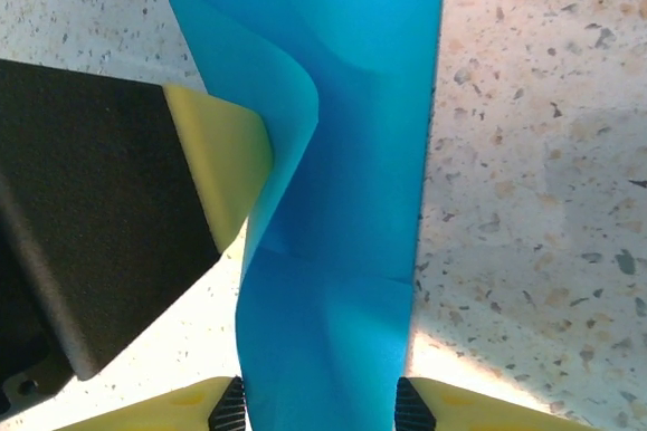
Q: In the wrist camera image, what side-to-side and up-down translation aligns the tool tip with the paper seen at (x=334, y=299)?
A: Right by 0.2 in and up by 0.0 in.
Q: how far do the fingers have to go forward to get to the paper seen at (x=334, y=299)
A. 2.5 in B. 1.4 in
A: B
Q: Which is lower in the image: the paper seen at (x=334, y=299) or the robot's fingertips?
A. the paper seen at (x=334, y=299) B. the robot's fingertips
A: B
